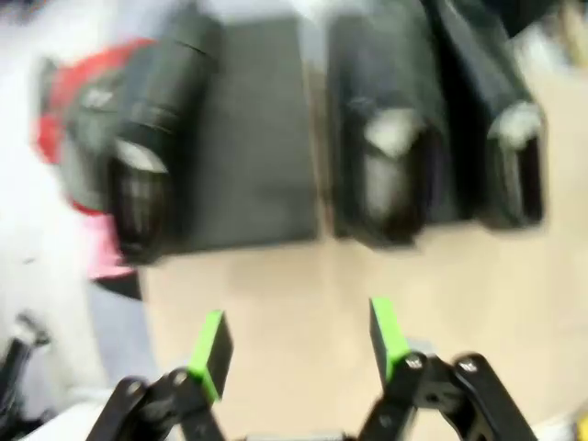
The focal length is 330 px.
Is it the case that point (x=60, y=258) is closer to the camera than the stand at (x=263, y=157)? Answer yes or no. No
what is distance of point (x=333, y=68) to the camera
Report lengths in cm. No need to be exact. Estimated at 29 centimeters.
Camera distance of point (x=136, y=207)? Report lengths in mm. 242 millimeters, roughly.
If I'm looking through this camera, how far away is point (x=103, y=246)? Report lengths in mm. Roughly 902 millimeters.
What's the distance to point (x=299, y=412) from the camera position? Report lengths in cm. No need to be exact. Somewhere near 40 centimeters.
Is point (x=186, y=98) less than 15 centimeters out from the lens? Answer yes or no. No
